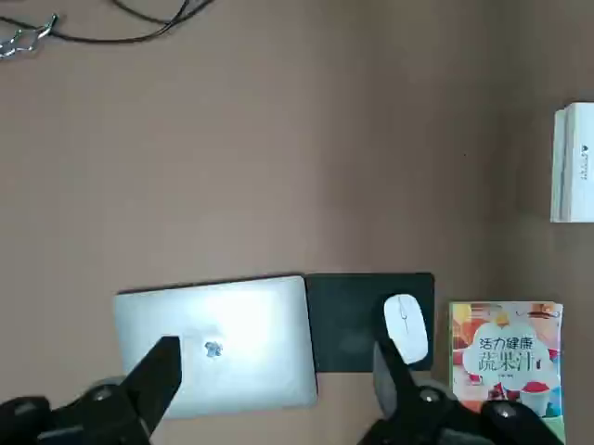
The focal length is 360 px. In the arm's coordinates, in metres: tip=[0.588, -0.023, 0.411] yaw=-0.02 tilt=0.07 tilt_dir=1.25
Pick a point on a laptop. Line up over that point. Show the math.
Laptop: at (242, 331)
Spot straight below the gripper: (292, 244)
Error right in the image ≈ -0.078 m
Error up in the image ≈ -0.138 m
Image right, in the arm's axes = (cos(yaw), sin(yaw)) = (cos(-0.02), sin(-0.02)) = (1.000, -0.020)
Image up, in the arm's axes = (-sin(yaw), cos(yaw)) = (0.020, 1.000)
Move = error right × image right + error up × image up = -0.078 × (1.000, -0.020) + (-0.138) × (0.020, 1.000) = (-0.081, -0.136) m
Goal = tip + move = (0.588, -0.023) + (-0.081, -0.136) = (0.507, -0.159) m
Length of the move = √((-0.081)² + (-0.136)²) = 0.158 m
Lined up before the move (within 0.02 m)? 0.158 ≥ 0.02, so no
